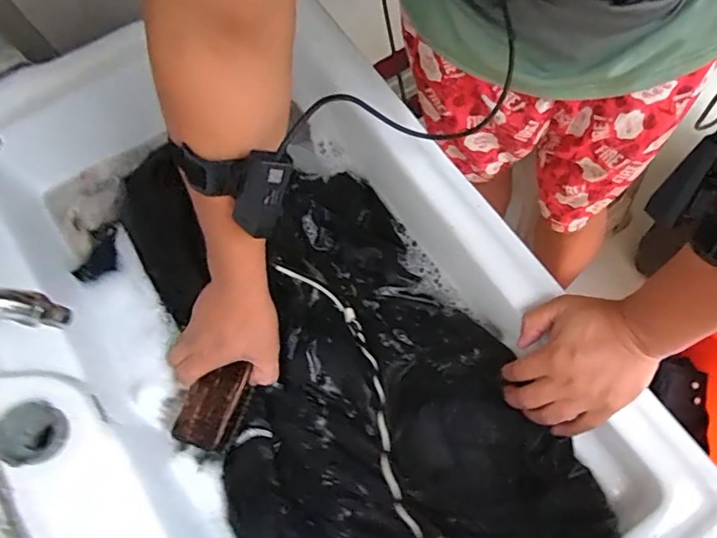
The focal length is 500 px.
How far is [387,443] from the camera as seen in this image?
1.687 feet

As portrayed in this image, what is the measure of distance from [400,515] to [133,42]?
2.095 feet

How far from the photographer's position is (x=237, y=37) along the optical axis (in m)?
0.370

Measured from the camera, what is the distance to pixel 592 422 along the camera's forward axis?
411 millimetres

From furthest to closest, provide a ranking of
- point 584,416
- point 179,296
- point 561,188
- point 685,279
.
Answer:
point 561,188 > point 179,296 > point 584,416 > point 685,279

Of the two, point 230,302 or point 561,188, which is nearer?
point 230,302

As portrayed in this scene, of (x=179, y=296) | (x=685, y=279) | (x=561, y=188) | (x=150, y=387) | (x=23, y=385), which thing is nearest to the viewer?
(x=685, y=279)

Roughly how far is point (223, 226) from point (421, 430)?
10.86 inches

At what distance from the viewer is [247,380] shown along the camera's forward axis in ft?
1.847

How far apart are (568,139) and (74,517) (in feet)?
2.185

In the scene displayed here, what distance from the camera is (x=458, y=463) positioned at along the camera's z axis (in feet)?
1.579

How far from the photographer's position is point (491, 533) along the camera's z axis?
44.4cm

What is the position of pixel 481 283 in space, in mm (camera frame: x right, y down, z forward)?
(145, 18, 568)

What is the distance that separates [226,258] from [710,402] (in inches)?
34.63

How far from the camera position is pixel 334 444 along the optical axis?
0.527m

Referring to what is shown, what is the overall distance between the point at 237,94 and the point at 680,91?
0.471 meters

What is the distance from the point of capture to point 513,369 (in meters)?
0.452

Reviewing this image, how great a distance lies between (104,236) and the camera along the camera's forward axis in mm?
683

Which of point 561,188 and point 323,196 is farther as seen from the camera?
point 561,188

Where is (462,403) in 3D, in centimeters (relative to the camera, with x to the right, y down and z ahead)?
(10.8, 13.9, 49.5)

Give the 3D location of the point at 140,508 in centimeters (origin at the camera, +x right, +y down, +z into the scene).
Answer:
(-18.7, 21.1, 45.5)

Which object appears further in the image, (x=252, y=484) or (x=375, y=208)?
(x=375, y=208)

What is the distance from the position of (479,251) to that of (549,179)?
0.294 m
